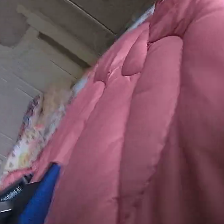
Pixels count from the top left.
Q: How much extra depth does point (20, 90) have over point (50, 110), in mm?
A: 239 mm
Q: What's the depth of point (108, 21) in this frame, in mm?
A: 1060 mm
Q: Please tell me the depth of point (113, 26) as seen from the camera. (in mm)
A: 1074 mm
Q: If I drew a straight line from point (20, 90) to point (0, 123), how long would it be, in mm?
A: 412 mm
Q: What's the z-distance of point (2, 38) from the camera, in mm?
A: 1110 mm
Q: Pick the farther one: point (0, 123) or point (72, 95).
A: Point (0, 123)
Q: For the log: distance between point (108, 21) and point (113, 26), in mm?
A: 39 mm
